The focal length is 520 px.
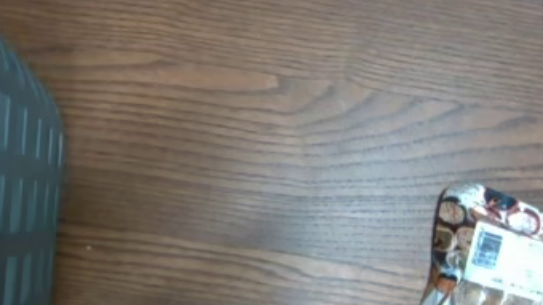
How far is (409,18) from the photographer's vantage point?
1.249ft

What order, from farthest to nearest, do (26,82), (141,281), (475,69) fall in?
(475,69)
(141,281)
(26,82)

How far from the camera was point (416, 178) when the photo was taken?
14.40 inches

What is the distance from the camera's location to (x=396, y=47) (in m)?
0.38

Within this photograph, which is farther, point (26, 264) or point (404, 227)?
point (404, 227)

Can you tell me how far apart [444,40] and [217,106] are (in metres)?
0.17

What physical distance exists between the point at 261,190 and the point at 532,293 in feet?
0.61

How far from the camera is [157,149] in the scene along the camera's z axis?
1.180ft

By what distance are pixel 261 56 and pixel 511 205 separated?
0.20 m

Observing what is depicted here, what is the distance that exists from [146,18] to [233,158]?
0.12 meters

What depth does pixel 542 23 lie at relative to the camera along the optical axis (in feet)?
1.26

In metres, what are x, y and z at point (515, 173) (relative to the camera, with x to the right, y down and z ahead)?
(0.173, 0.015, 0.370)

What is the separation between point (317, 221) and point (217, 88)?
115mm

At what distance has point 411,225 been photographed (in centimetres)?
36.1

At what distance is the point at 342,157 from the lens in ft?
1.20

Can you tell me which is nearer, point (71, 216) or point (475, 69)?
point (71, 216)

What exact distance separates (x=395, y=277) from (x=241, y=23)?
0.21 meters

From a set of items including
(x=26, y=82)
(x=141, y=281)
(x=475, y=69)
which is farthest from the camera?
(x=475, y=69)

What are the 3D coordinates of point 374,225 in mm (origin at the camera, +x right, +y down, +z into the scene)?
(72, 51, 360)

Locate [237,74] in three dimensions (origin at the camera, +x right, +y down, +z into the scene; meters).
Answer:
(-0.024, -0.054, 0.369)

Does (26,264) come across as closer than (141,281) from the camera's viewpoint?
Yes

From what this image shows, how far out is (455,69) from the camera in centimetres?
37.7

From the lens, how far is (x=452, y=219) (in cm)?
35.1
